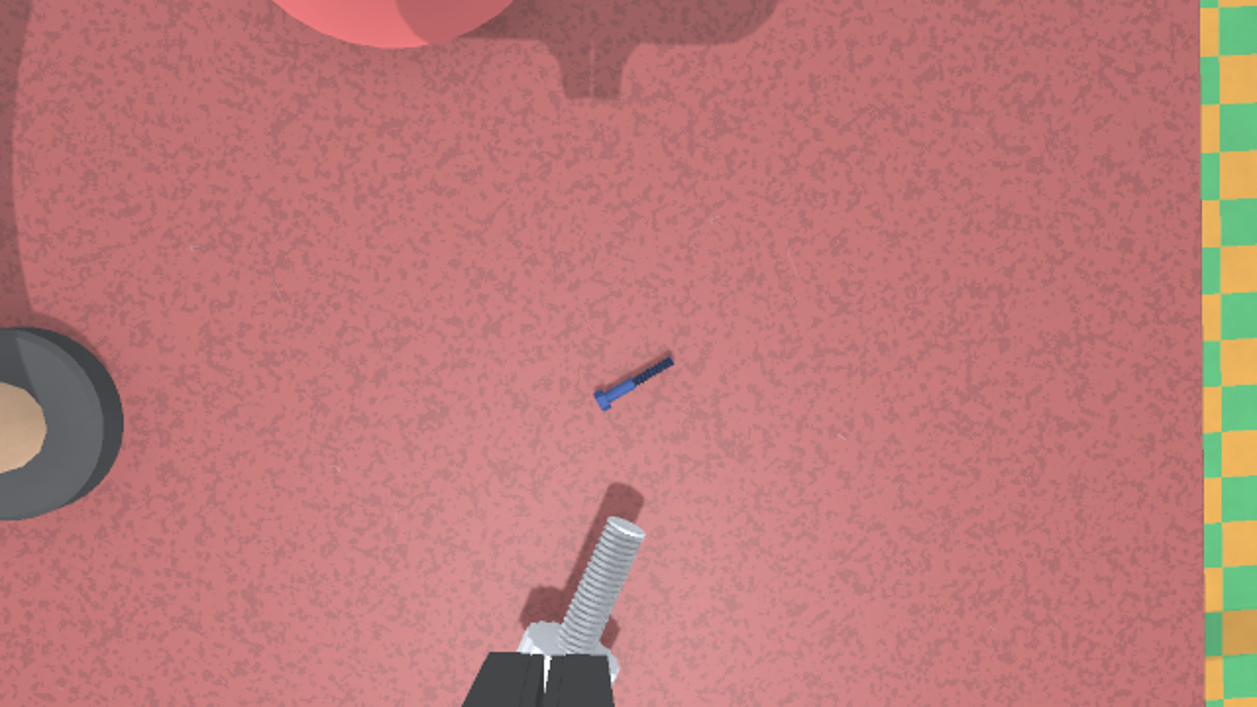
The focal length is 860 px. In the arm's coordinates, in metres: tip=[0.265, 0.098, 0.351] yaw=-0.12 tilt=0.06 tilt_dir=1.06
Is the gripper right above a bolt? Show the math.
Bolt: pixel (629, 383)
Going straight down, the gripper lands at: (583, 423)
Error right in the picture ≈ 0.022 m
Error up in the picture ≈ 0.021 m
Picture right, in the arm's axes = (cos(yaw), sin(yaw)) = (cos(-0.12), sin(-0.12)) = (0.993, -0.120)
Picture up, in the arm's axes = (-sin(yaw), cos(yaw)) = (0.120, 0.993)
Move = error right × picture right + error up × picture up = 0.022 × (0.993, -0.120) + 0.021 × (0.120, 0.993) = (0.024, 0.018) m
New position = tip + move = (0.265, 0.098) + (0.024, 0.018) = (0.289, 0.116) m
Distance to move = √(0.024² + 0.018²) = 0.030 m
Lined up (within 0.02 m)? 0.030 ≥ 0.02, so no
